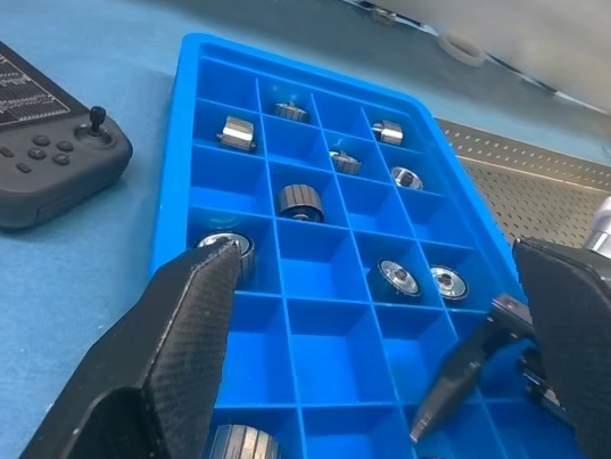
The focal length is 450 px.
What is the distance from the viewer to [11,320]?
21.2 cm

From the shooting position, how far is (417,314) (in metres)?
0.257

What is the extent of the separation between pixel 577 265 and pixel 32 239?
0.255 m

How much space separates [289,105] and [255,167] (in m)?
0.097

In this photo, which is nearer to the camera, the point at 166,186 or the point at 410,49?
the point at 166,186

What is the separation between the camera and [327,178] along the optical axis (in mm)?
313

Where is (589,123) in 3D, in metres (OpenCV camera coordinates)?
(0.537, -0.200, 0.802)

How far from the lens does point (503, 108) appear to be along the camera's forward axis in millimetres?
673

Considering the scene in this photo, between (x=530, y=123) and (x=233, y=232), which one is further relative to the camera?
(x=530, y=123)

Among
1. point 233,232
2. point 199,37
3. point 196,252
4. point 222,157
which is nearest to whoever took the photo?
point 196,252

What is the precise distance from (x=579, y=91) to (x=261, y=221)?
861mm

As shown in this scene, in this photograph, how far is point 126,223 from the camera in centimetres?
27.0

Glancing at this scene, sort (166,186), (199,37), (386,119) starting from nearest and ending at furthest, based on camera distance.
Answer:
1. (166,186)
2. (199,37)
3. (386,119)

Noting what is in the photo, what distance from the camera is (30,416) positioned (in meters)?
0.189

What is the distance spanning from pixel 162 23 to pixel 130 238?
0.293m

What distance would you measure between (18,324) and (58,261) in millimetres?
39

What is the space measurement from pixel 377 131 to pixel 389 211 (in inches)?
4.06

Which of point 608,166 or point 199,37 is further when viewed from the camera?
point 608,166

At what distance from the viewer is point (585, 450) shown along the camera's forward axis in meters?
0.072

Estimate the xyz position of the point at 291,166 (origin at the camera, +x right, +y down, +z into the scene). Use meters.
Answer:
(-0.010, -0.043, 0.304)

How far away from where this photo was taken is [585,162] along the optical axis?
549 mm

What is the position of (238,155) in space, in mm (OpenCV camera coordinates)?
(-44, -48, 290)

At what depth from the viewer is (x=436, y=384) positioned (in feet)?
0.660
